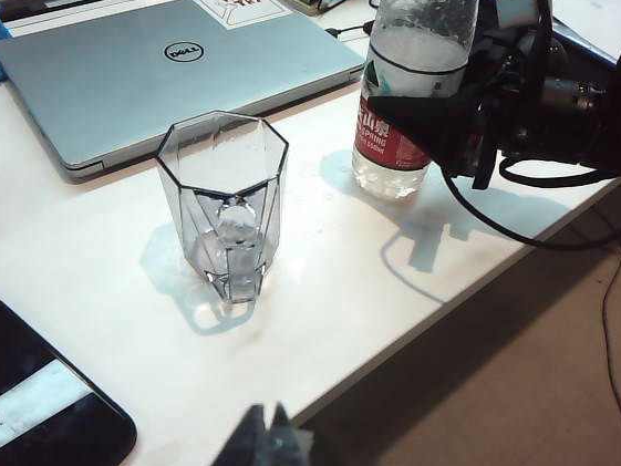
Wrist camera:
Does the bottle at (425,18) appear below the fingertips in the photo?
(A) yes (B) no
B
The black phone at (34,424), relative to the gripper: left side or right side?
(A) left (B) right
A
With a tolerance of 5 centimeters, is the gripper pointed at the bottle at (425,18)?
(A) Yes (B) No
B
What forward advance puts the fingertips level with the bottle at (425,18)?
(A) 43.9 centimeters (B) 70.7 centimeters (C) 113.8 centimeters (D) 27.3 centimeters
D
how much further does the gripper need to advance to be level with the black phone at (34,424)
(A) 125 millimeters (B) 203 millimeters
A
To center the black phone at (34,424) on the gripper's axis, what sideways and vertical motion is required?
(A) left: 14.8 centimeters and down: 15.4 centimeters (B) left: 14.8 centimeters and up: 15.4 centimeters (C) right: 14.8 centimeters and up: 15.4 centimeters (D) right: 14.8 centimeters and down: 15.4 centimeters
A
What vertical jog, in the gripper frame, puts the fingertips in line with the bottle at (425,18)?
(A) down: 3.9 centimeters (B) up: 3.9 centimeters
B
